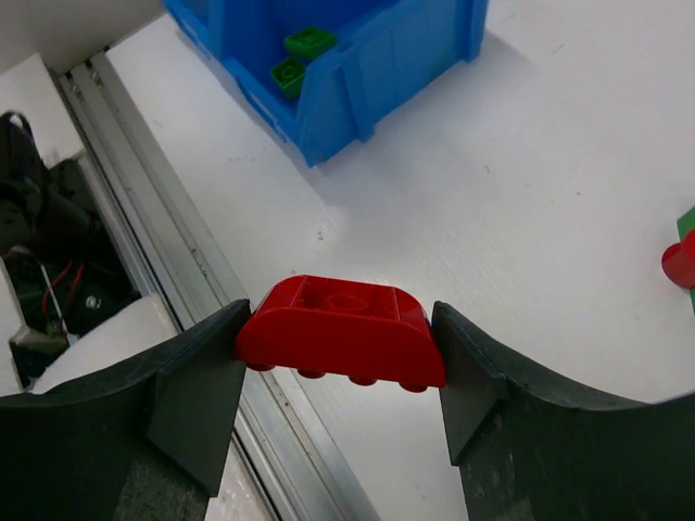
By my estimate, the spot at pixel (206,114) is 46.4 cm from the camera.
A string stretched from the spot at pixel (206,114) to the spot at pixel (2,267) would measure 26.4 cm.
The camera depth at the spot at pixel (354,428) is 32.2 cm.
Of the spot at pixel (483,408) and the spot at pixel (354,86), the shallower in depth is the spot at pixel (483,408).
The estimated distance from the spot at pixel (354,428) to the spot at pixel (72,55) is 59.4 cm.
The spot at pixel (2,267) appears at a camera distance of 43.6 cm.
Out of the spot at pixel (419,228) and the spot at pixel (72,55), the one further from the camera is the spot at pixel (72,55).
